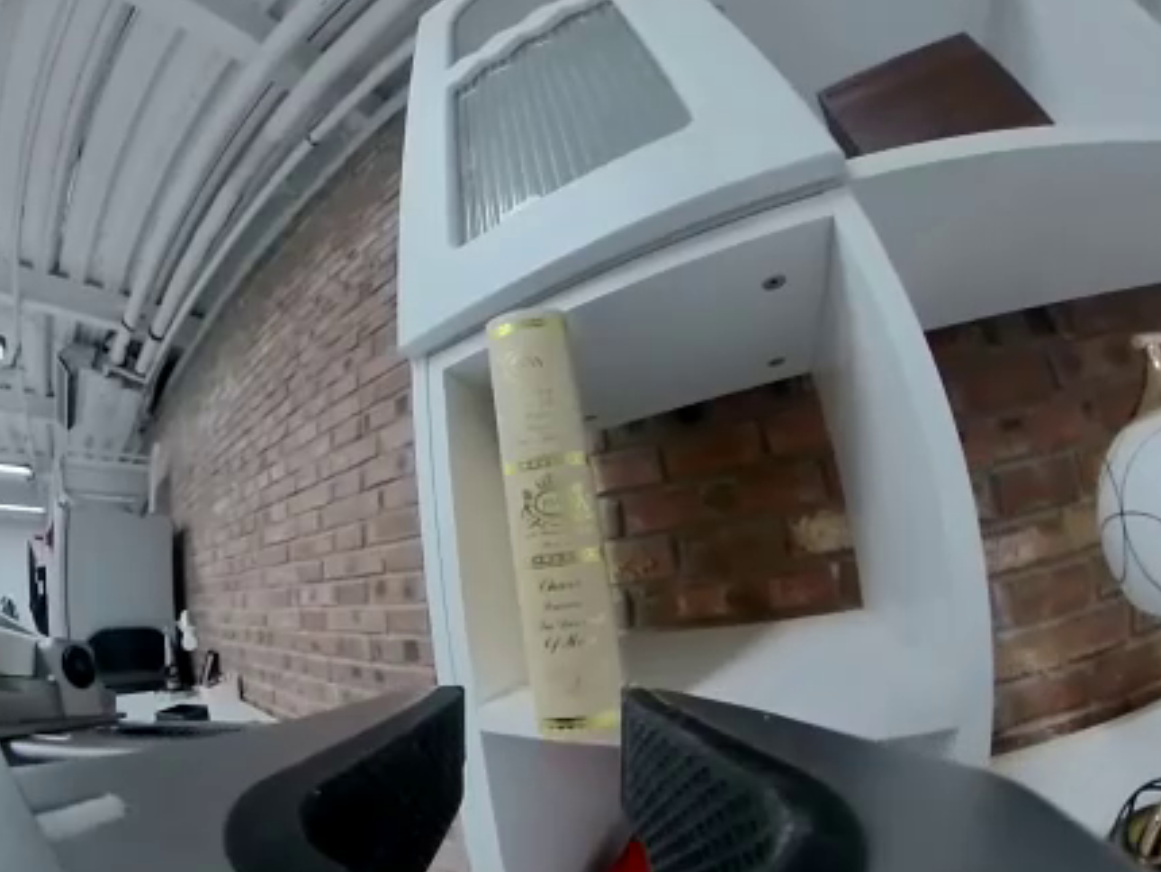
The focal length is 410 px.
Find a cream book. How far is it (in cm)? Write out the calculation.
Pixel: (552, 511)
Opposite edges: (511, 531), (596, 520)
Size in pixels = √((596 - 511)² + (531 - 520)²) = 86 px
Physical size ≈ 4.3 cm
Distance from the camera = focal length × physical size / size in pixels = 410 × 4.3 / 86 = 20.5 cm
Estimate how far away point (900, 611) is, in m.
0.204
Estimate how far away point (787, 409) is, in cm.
42.8
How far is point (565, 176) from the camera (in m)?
0.232
